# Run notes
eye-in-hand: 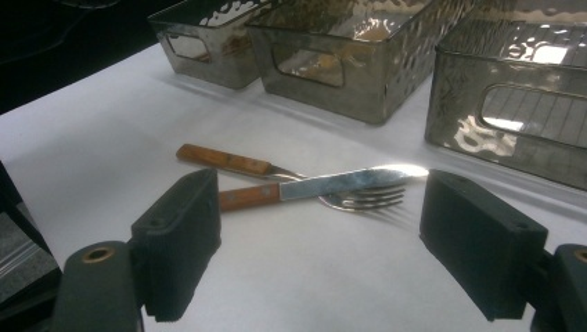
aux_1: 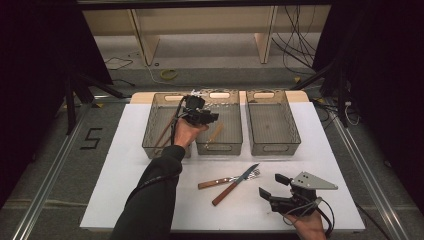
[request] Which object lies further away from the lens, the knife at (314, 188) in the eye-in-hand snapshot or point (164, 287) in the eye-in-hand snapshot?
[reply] Probably the knife at (314, 188) in the eye-in-hand snapshot.
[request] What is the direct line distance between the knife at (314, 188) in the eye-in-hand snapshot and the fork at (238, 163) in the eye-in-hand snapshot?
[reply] Approximately 69 mm.
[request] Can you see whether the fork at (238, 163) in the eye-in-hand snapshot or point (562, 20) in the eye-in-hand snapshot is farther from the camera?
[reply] Point (562, 20) in the eye-in-hand snapshot is the more distant one.
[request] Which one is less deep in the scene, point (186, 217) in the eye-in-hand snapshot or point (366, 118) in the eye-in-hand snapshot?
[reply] Point (186, 217) in the eye-in-hand snapshot is closer to the camera.
